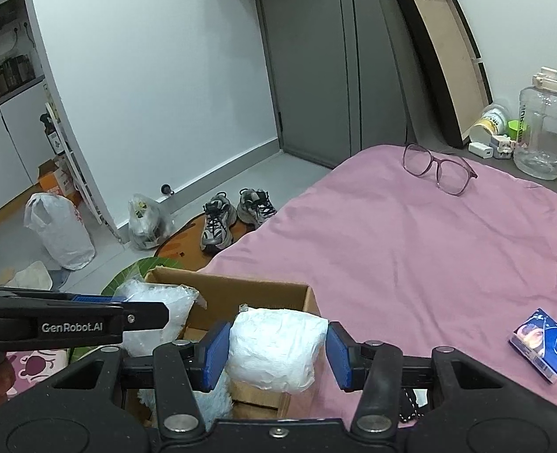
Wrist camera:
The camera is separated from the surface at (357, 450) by 4.7cm.
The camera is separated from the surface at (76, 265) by 116.9cm.
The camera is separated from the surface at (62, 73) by 86.4cm.
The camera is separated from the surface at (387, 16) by 54.9cm.
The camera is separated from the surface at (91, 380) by 7.4cm.
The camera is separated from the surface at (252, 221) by 119.9cm.
